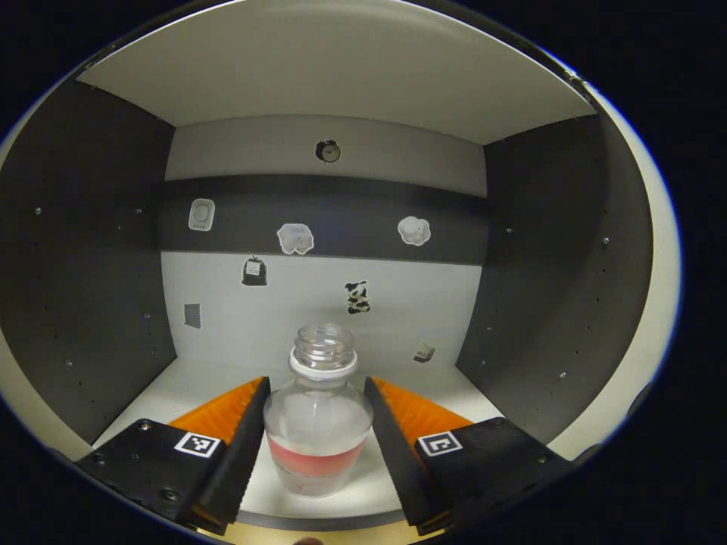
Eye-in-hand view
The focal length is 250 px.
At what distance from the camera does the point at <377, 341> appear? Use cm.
33.7 centimetres.
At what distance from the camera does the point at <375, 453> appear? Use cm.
18.7 centimetres.
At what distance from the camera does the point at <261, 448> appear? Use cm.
16.8 centimetres.
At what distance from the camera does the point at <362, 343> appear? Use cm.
33.3 centimetres.
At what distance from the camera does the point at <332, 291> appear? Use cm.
30.9 centimetres.
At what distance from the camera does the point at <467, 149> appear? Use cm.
30.9 centimetres.
